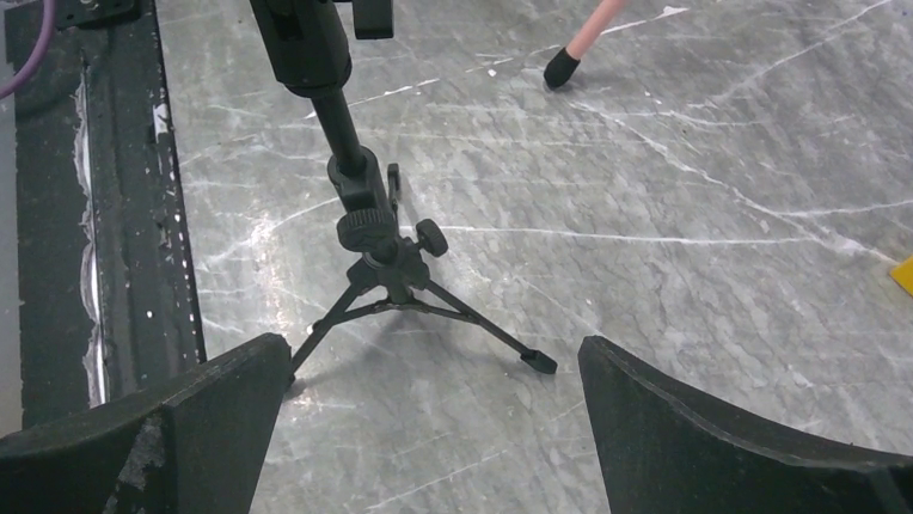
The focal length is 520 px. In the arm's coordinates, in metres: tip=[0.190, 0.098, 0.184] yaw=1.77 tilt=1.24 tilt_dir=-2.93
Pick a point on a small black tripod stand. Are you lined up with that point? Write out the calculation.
Small black tripod stand: pixel (379, 239)
Going straight down, the gripper lands at: (454, 423)
Offset right in the image ≈ -0.022 m
Offset up in the image ≈ 0.050 m
Image right, in the arm's axes = (cos(yaw), sin(yaw)) = (cos(1.77), sin(1.77)) = (-0.198, 0.980)
Image up, in the arm's axes = (-sin(yaw), cos(yaw)) = (-0.980, -0.198)
Move = offset right × image right + offset up × image up = -0.022 × (-0.198, 0.980) + 0.050 × (-0.980, -0.198) = (-0.045, -0.031) m
Goal = tip + move = (0.190, 0.098) + (-0.045, -0.031) = (0.145, 0.067) m
Distance to move = √((-0.045)² + (-0.031)²) = 0.055 m
Lined up (within 0.02 m)? 0.055 ≥ 0.02, so no
